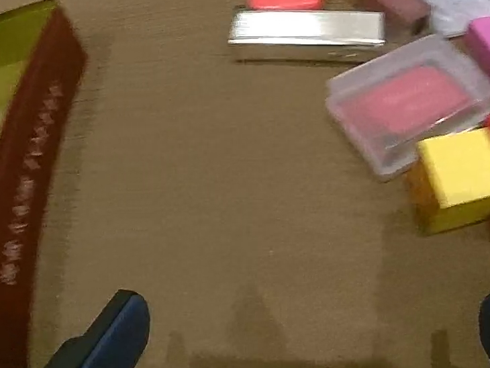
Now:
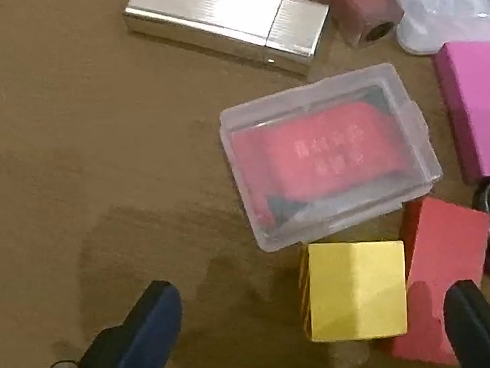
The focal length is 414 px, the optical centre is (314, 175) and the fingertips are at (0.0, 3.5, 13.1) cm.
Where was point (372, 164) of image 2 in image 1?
[444, 101]
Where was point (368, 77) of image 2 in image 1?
[423, 49]
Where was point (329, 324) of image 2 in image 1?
[456, 191]
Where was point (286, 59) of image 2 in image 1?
[362, 51]
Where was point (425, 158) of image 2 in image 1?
[480, 90]
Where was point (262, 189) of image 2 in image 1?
[369, 133]
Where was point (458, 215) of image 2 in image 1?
out of view
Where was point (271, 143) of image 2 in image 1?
[367, 101]
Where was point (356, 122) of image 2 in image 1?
[423, 78]
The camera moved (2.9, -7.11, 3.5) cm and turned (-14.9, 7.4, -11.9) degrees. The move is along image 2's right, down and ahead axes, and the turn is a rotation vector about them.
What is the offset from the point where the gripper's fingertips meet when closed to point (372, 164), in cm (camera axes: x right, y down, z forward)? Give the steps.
Match in image 1: (444, 101)
Lens distortion: small
With the camera's turn undone = (444, 101) rotated by (14.9, -7.4, 11.9) degrees = (419, 12)
Disparity in y = 12 − 164 = -152 px
Pixels from centre = 12 − 175 = -163 px
Depth = (focal length × move down − pixels from centre × move ahead) / disparity = (414 × (-7.11) − (-163) × 3.5) / (-152) = (-2943.54 − (-570.5)) / (-152) = -2373.04 / (-152) = 15.6 cm
Right of the camera = (x − centre x) × depth / focal length = (372 − 314) × 15.6 / 414 = 2.2 cm
Down from the camera = (y − centre y) × depth / focal length = (164 − 175) × 15.6 / 414 = -0.4 cm
Offset = (right, down, depth) − fingertips = (2.2, -0.4, 15.6) − (0.0, 3.5, 13.1) = (2.2, -3.9, 2.5) cm
Between the fingers? no
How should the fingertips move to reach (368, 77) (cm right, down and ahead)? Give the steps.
Match in image 1: (423, 49)
Lens distortion: small
With the camera's turn undone = (423, 49) rotated by (14.9, -7.4, 11.9) degrees = (414, -52)
Disparity in y = -52 − 77 = -129 px
Pixels from centre = -52 − 175 = -227 px
Depth = (focal length × move down − pixels from centre × move ahead) / disparity = (414 × (-7.11) − (-227) × 3.5) / (-129) = (-2943.54 − (-794.5)) / (-129) = -2149.04 / (-129) = 16.7 cm
Right of the camera = (x − centre x) × depth / focal length = (368 − 314) × 16.7 / 414 = 2.2 cm
Down from the camera = (y − centre y) × depth / focal length = (77 − 175) × 16.7 / 414 = -4.0 cm
Offset = (right, down, depth) − fingertips = (2.2, -4.0, 16.7) − (0.0, 3.5, 13.1) = (2.2, -7.5, 3.6) cm
Between the fingers? no
